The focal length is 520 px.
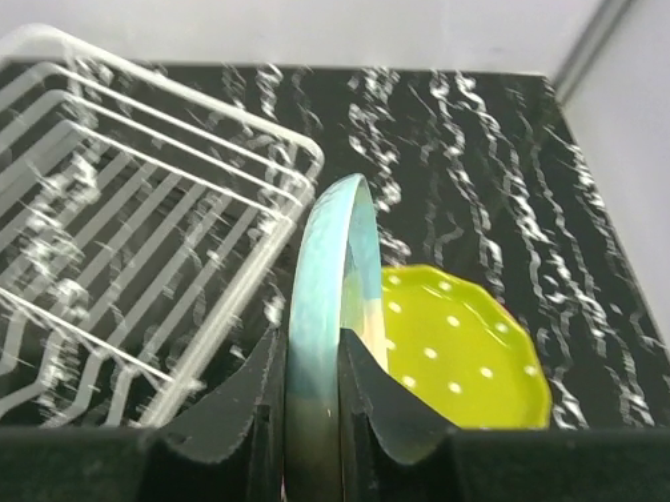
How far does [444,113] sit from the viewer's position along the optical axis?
66.1 cm

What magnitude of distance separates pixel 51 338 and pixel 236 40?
1.324 feet

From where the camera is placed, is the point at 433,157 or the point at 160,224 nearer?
the point at 160,224

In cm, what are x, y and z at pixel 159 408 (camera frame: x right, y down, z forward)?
(-14.6, 13.0, 42.2)

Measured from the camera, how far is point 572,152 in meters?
0.655

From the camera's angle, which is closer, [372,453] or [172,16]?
[372,453]

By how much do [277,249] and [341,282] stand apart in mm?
389

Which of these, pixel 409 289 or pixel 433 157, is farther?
pixel 433 157

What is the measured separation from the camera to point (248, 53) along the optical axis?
2.141 feet

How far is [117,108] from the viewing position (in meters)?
0.594

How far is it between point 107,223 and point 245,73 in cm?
26.5

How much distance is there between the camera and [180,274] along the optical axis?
49.3 centimetres

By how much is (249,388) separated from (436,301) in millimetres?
359

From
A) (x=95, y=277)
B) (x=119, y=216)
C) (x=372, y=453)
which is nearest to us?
(x=372, y=453)

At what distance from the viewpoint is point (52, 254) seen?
0.485 m

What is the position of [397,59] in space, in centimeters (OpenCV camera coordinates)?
(8.0, -24.7, 68.4)

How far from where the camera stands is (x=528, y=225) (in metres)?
0.581

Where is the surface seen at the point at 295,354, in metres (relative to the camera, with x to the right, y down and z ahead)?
(-0.010, 0.025, 0.125)

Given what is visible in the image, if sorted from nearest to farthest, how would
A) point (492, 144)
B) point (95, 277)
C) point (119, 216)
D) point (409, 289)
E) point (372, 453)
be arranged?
point (372, 453) → point (409, 289) → point (95, 277) → point (119, 216) → point (492, 144)

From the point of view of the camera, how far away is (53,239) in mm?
495

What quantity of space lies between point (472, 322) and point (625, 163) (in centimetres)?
32.4

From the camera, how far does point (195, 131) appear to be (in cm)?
58.8

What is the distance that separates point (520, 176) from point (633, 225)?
0.134m
